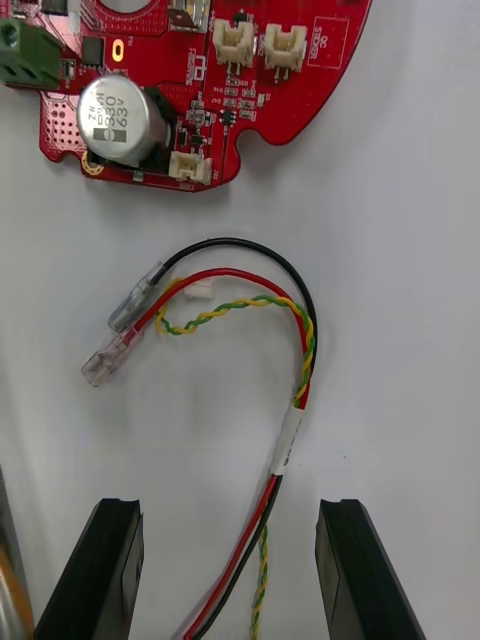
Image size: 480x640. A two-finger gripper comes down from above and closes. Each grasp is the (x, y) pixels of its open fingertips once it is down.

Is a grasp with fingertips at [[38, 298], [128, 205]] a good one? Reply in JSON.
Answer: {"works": false, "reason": "misses"}

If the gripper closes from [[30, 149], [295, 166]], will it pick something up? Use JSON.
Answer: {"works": true}

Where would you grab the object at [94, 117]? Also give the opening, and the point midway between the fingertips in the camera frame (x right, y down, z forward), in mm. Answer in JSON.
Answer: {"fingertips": [[78, 196], [226, 76]], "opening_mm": 44, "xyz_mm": [-19, -41, 90]}

